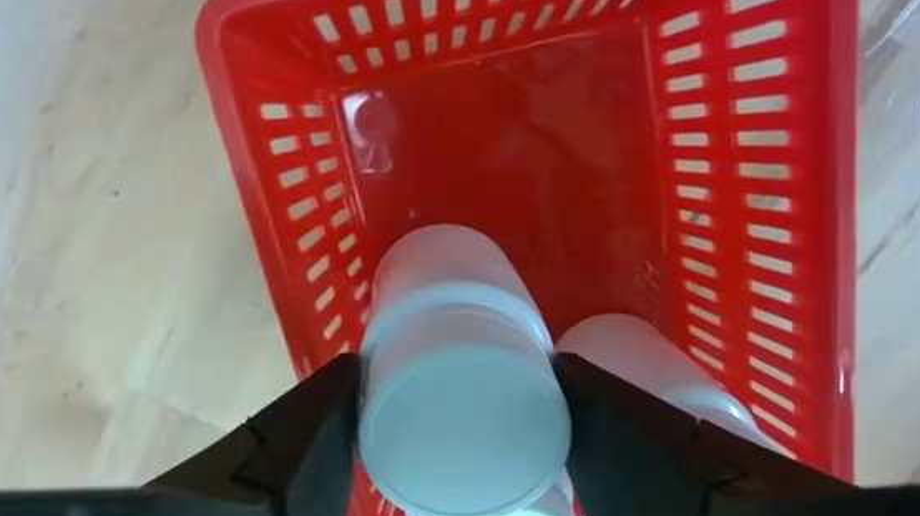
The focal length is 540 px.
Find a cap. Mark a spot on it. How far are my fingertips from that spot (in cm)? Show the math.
Where the fingertips would meet: pixel (466, 385), depth ≈ 10.9 cm
Cap: pixel (386, 369), depth ≈ 9.3 cm
Forward = object depth - fingertip depth = 9.3 - 10.9 = -1.6 cm
Right of the fingertips ≈ -1.5 cm
Down from the fingertips ≈ -0.5 cm
Distance = √(forward² + right² + down²) = √((-1.6)² + (-1.5)² + (-0.5)²) = 2.2 cm
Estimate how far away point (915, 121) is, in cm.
15.2
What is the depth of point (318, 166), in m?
0.144
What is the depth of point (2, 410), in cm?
17.9
